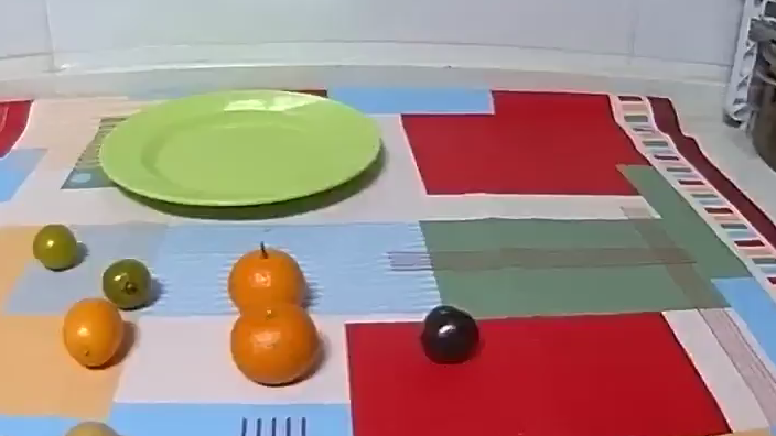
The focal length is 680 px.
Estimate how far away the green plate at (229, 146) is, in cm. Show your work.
Actual size ~ 21.8 cm
Opposite edges: (100, 148), (379, 148)
Apparent size = 379 - 100 = 279 px
Distance from the camera = focal length * actual size / apparent size = 680 * 21.8 / 279 = 53.1 cm
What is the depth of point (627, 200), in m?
0.482
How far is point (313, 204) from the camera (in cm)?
47.0
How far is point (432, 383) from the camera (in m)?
0.318
